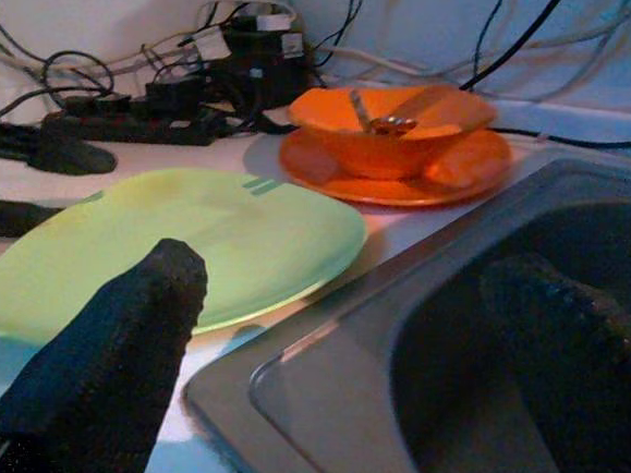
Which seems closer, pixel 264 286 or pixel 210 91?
pixel 264 286

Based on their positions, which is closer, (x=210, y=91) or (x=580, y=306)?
(x=580, y=306)

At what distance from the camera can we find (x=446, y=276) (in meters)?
0.27

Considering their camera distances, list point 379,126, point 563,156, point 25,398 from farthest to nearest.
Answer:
point 563,156, point 379,126, point 25,398

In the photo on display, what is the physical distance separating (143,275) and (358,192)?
285 mm

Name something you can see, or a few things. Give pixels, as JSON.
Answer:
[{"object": "green plate", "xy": [190, 241]}]

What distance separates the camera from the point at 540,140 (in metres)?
0.46

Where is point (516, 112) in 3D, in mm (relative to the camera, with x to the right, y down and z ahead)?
(226, -140, 488)

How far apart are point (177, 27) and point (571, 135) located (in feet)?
2.06

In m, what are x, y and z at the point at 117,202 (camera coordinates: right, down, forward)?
(-0.158, -0.027, 0.346)

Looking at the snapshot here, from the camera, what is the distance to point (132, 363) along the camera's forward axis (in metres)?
0.07

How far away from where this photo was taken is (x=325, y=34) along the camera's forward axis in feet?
2.19

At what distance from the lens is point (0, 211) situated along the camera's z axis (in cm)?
32.7

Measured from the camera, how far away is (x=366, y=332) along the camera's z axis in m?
0.22

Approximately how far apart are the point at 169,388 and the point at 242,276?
181mm

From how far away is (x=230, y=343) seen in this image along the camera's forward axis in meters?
0.22

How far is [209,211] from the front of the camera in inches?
13.63
